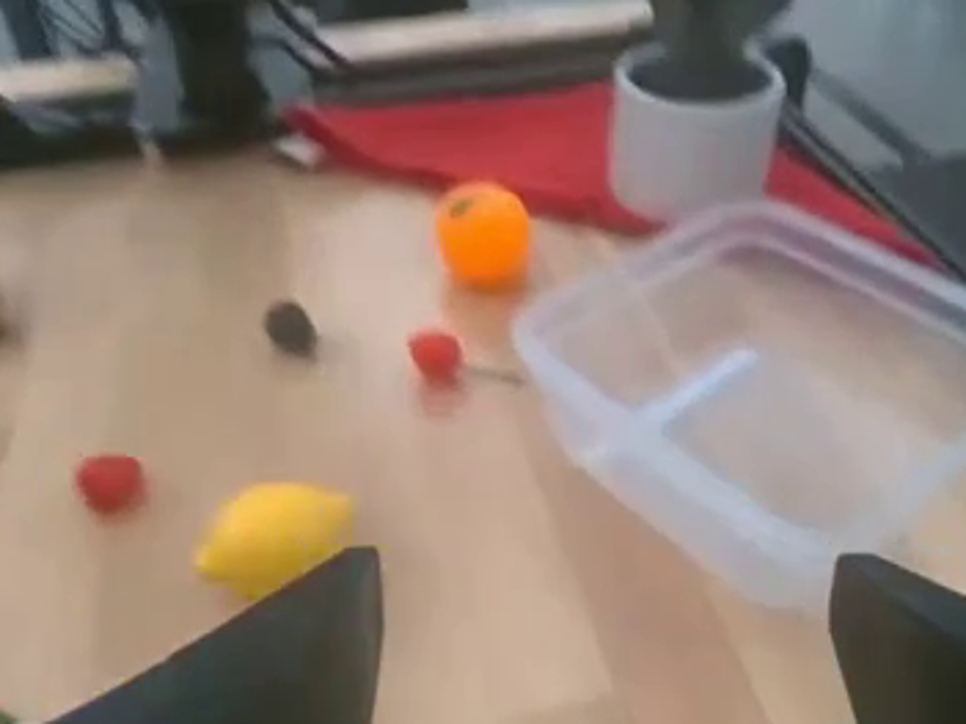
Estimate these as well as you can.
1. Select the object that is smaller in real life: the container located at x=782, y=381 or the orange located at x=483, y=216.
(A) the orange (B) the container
A
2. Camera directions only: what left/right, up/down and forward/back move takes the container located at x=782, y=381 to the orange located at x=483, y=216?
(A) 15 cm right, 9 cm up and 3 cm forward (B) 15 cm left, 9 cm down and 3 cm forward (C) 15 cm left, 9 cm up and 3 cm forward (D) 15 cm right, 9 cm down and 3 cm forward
C
